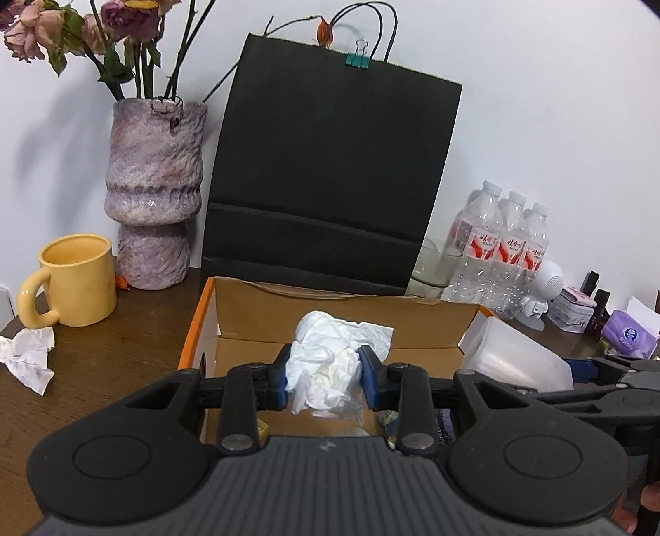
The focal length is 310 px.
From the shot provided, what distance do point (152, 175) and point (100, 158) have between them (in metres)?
0.210

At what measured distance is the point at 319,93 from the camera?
289 millimetres

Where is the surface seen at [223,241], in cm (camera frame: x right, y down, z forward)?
(-12.0, -4.0, 33.6)

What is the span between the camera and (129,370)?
233mm

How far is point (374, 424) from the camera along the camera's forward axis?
0.242 metres

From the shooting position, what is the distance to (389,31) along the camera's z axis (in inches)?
13.30

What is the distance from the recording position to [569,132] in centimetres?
41.5

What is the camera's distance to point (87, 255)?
29.3 cm

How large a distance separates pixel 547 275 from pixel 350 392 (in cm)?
53.4

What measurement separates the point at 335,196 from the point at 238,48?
26.8cm

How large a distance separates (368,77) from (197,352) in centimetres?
31.7

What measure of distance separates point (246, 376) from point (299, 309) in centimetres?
22.4

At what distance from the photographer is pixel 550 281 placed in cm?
47.1

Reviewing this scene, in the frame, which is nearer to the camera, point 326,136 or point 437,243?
point 326,136

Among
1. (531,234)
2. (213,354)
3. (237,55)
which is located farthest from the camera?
(531,234)

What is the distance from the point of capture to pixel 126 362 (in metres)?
0.240

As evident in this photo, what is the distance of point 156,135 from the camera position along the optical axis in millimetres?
267

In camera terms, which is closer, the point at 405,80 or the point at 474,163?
the point at 405,80

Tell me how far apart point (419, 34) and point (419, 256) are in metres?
0.348

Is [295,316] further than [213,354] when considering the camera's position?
Yes

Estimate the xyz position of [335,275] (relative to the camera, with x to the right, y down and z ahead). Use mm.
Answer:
(8, -1, 371)

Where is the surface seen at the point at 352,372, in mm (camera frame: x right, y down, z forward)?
(10, 42, 129)

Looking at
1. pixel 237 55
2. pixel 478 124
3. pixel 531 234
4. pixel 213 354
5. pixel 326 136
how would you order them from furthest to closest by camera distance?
pixel 531 234 → pixel 478 124 → pixel 237 55 → pixel 326 136 → pixel 213 354
